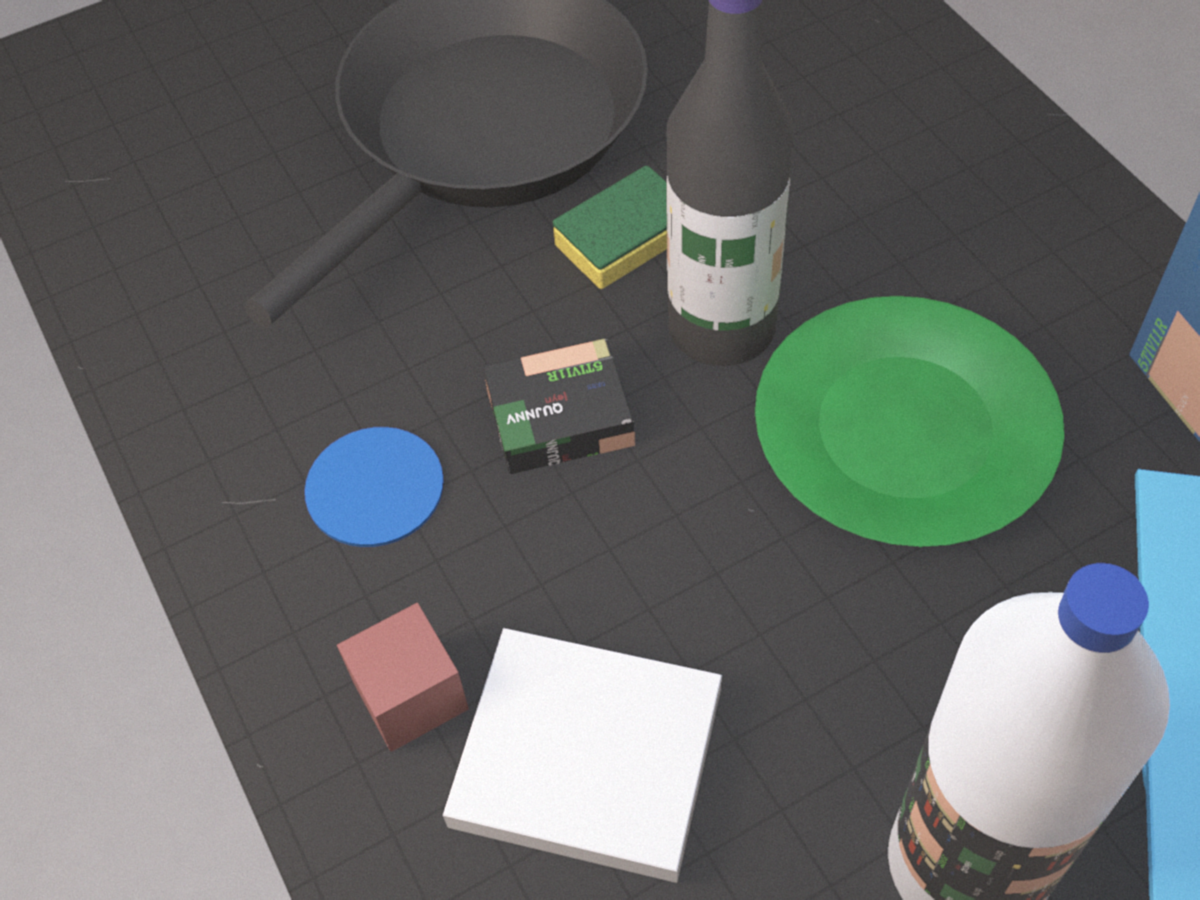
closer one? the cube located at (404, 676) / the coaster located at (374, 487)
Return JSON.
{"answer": "cube"}
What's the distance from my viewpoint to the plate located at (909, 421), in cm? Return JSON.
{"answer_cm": 95.8}
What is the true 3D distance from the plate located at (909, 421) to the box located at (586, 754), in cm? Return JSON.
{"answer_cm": 31.9}
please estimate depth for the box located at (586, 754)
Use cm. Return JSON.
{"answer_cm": 82.0}
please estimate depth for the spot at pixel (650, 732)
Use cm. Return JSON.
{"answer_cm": 82.6}
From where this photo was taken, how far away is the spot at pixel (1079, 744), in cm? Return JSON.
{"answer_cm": 57.2}
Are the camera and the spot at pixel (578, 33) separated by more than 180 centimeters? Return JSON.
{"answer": false}
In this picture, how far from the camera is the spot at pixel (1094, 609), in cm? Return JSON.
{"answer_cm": 53.8}
